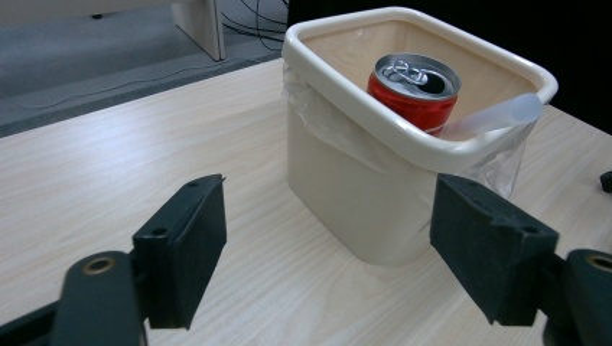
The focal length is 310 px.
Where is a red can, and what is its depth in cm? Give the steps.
Location: (413, 82)
Edges: (377, 62), (450, 108)
Size in the image = √((450 − 377)² + (108 − 62)²) = 86 px
Actual size ≈ 5.5 cm
Depth = focal length × actual size / size in the image = 310 × 5.5 / 86 = 19.8 cm
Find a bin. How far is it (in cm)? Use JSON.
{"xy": [365, 162], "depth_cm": 20.1}
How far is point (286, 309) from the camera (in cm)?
24.1
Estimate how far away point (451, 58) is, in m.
0.28
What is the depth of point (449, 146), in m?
0.16
